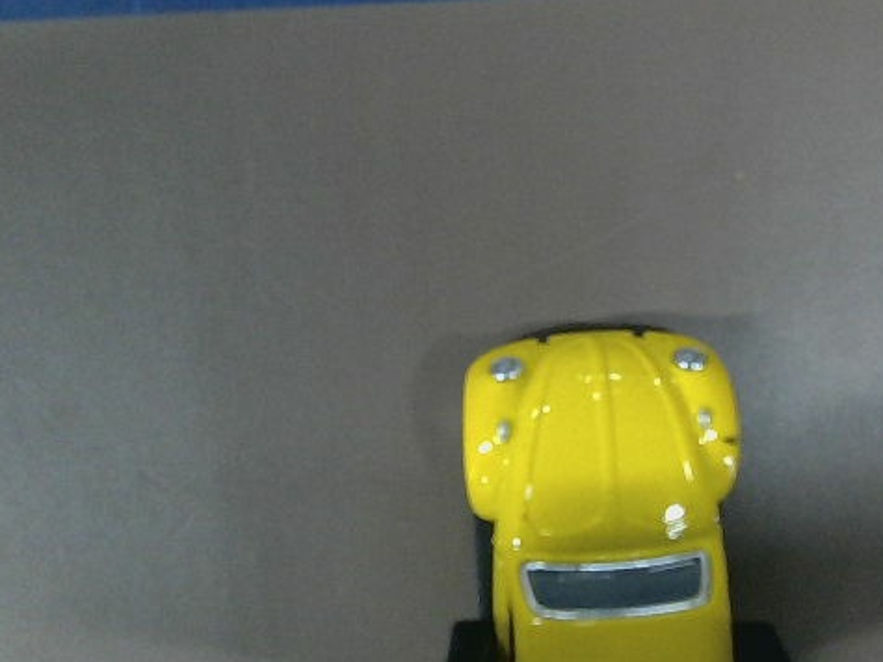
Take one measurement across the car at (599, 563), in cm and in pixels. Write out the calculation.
Physical span ≈ 3.7 cm
Edge pixels: (493, 565), (725, 562)
Span in the image = √((725 - 493)² + (565 - 562)²) = 232 px
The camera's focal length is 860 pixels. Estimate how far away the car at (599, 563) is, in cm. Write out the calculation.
Depth = focal length · physical span / span in the image = 860 · 3.7 / 232 = 13.7 cm
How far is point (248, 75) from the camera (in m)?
0.159
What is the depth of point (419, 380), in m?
0.166
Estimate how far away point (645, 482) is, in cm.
13.9
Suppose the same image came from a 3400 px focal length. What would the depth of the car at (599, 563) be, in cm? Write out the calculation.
Depth = focal length · physical span / span in the image = 3400 · 3.7 / 232 = 54.2 cm
